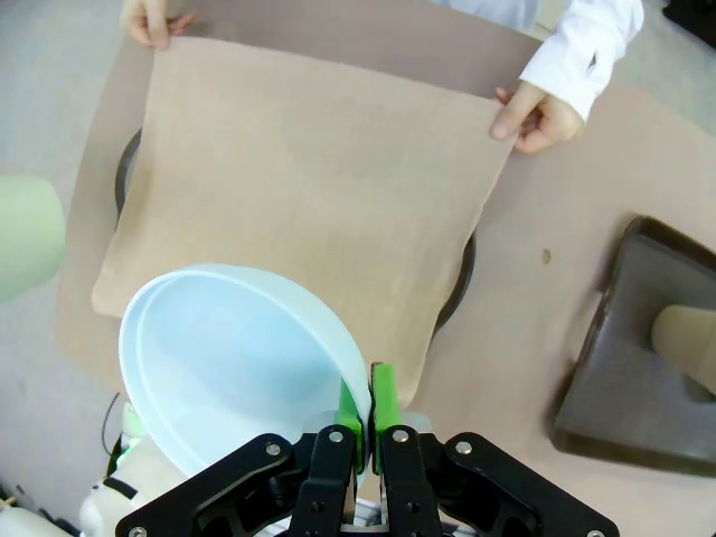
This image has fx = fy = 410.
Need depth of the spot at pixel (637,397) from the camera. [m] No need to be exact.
Depth: 0.41 metres.
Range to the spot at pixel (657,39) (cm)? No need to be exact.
The spot at pixel (657,39) sits about 102 centimetres away.
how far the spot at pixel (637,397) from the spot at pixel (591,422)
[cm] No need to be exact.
I'd say 7 centimetres.
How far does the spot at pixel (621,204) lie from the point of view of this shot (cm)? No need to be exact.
The spot at pixel (621,204) sits about 39 centimetres away.
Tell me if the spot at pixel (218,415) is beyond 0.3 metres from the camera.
no
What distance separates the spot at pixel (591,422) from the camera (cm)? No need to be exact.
About 42 centimetres.
